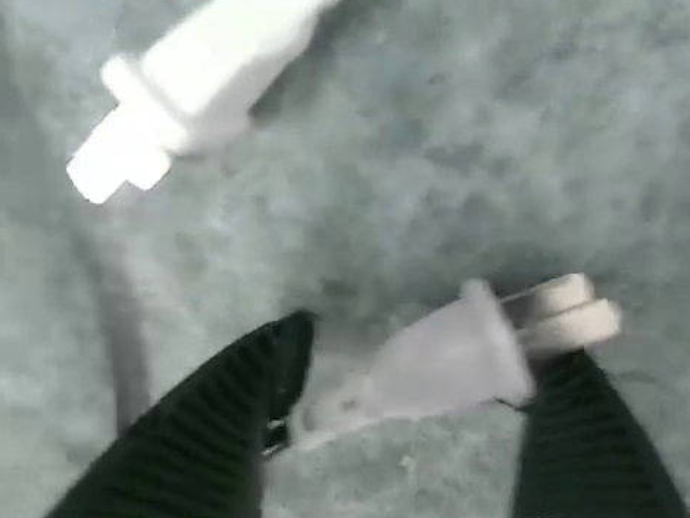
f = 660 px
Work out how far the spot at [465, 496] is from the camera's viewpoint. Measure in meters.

0.134 meters.

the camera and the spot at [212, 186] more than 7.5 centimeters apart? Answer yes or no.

Yes.

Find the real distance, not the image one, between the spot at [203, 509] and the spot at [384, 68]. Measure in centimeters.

6.2 centimeters.

